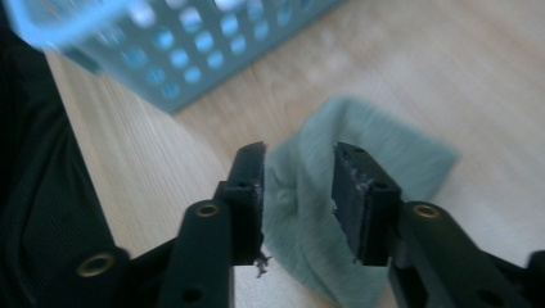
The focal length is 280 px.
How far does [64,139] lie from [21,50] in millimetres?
108

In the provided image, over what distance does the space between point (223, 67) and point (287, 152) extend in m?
0.06

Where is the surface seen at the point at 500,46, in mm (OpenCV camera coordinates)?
(124, -58, 150)

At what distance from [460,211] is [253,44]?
137 mm

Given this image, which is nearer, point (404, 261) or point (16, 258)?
point (404, 261)

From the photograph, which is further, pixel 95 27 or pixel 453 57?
pixel 453 57

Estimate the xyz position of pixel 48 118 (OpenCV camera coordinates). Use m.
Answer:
(-0.196, -0.031, 0.243)

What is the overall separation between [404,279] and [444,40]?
0.15 metres

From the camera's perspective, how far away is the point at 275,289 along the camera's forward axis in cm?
13.6

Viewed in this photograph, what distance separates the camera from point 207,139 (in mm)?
166

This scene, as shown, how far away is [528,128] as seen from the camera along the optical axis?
5.34 inches

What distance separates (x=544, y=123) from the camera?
0.14m

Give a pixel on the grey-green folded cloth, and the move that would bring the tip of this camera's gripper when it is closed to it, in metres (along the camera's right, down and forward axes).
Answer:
(386,150), offset (0.045, -0.008, 0.019)

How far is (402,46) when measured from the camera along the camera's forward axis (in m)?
0.16

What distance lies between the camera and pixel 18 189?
8.63 inches

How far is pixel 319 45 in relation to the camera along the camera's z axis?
0.17 m

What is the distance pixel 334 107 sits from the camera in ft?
0.49

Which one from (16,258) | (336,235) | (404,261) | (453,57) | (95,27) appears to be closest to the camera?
(404,261)
